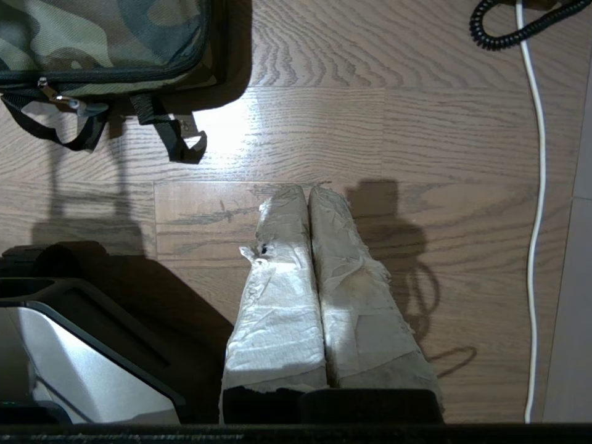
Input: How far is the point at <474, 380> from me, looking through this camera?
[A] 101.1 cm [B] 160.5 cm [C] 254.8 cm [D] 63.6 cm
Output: [D] 63.6 cm
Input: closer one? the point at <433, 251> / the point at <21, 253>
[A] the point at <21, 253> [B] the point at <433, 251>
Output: [A] the point at <21, 253>
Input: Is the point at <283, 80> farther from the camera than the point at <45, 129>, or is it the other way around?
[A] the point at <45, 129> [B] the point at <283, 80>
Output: [B] the point at <283, 80>
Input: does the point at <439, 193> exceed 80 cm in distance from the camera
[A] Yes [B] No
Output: [B] No
